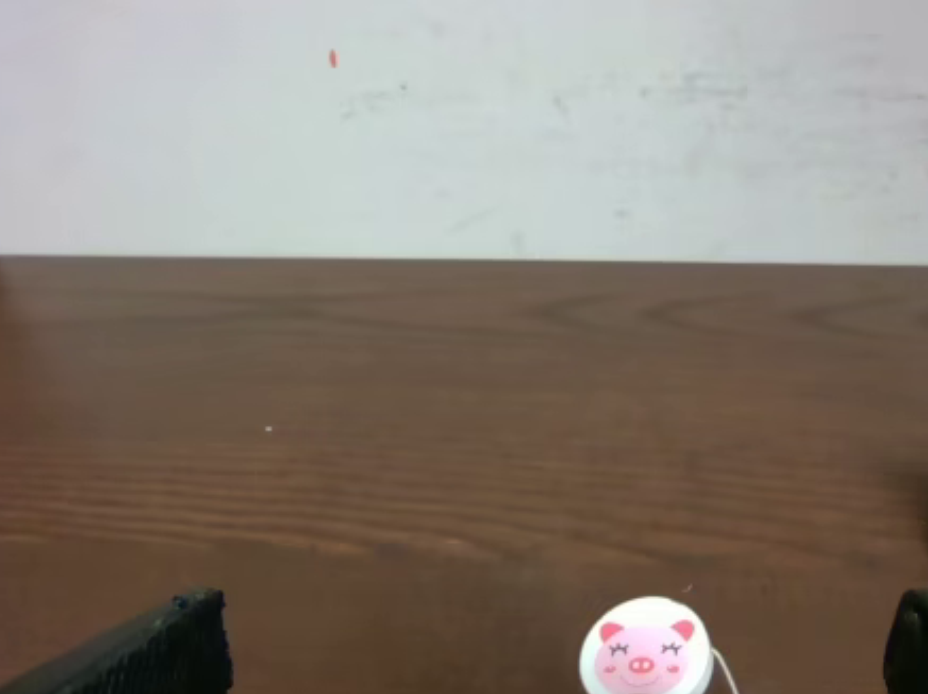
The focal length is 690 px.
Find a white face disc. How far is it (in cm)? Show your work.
Position in the image: (644, 648)
Edges: (580, 660), (710, 660)
Apparent span = 710 - 580 = 130 px
Physical span ≈ 4.8 cm
Distance from the camera = focal length * physical span / apparent span = 690 * 4.8 / 130 = 25.5 cm
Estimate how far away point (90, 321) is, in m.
0.521
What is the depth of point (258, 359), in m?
0.470
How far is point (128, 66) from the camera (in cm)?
53.8
